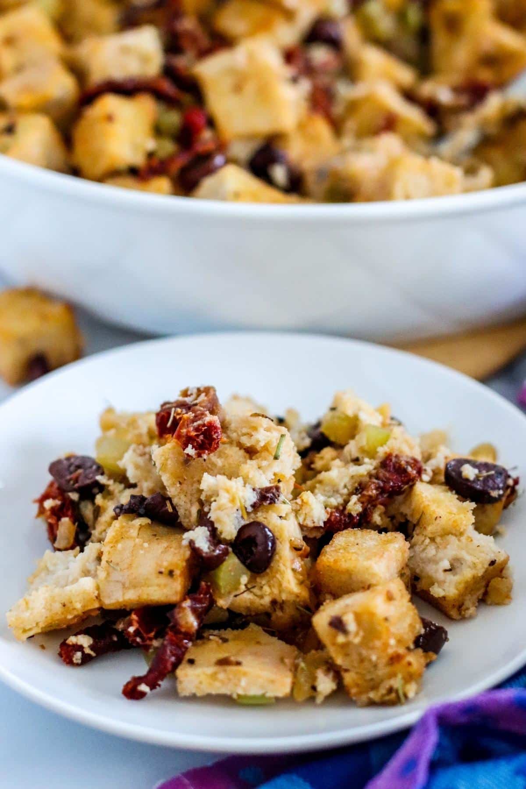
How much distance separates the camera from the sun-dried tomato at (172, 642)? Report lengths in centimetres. Its depth is about 33.6 cm.
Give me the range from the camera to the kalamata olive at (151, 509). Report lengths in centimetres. Close to 36.3 cm.
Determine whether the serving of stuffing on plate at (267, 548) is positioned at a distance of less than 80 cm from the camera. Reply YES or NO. YES
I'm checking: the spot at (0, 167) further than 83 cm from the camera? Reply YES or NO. NO
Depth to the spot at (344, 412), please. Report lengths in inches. 15.6 in from the camera.
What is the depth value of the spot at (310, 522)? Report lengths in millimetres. Roughly 362 mm from the viewpoint.
